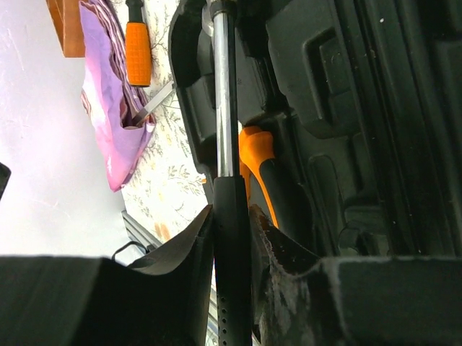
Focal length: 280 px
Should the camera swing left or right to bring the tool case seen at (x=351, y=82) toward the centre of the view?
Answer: right
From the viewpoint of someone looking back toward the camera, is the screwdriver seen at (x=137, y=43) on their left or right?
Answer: right
